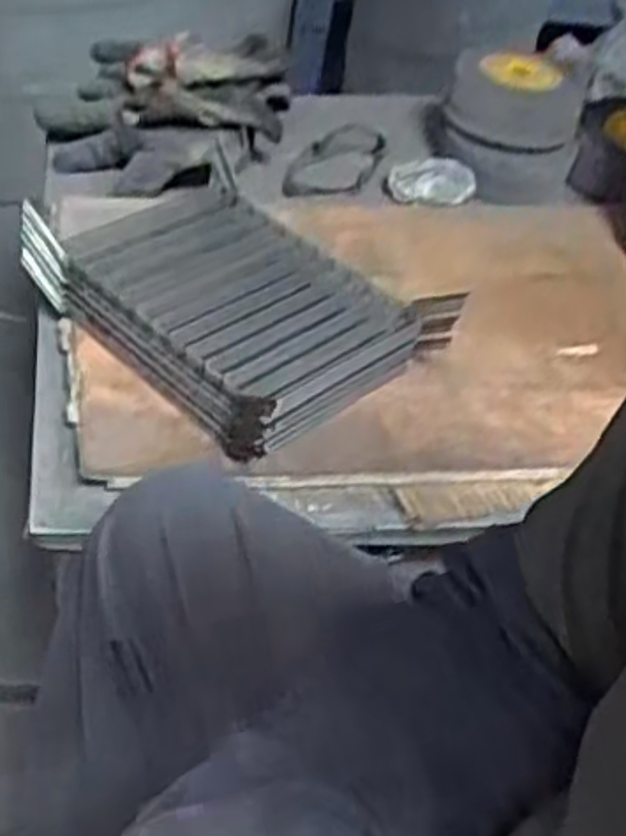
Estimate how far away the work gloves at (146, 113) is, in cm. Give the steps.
Endpoints: (37, 124), (289, 90)
True size ≈ 26.2 cm
Size in pixels = √((289 - 37)² + (124 - 90)²) = 254 px
Focal length ≈ 1020 px
Distance from the camera = focal length × true size / size in pixels = 1020 × 26.2 / 254 = 105.2 cm
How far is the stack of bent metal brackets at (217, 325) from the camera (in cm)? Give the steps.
Endpoints: (22, 207), (403, 370)
True size ≈ 33.9 cm
Size in pixels = √((403 - 22)² + (370 - 207)²) = 414 px
Distance from the camera = focal length × true size / size in pixels = 1020 × 33.9 / 414 = 83.5 cm
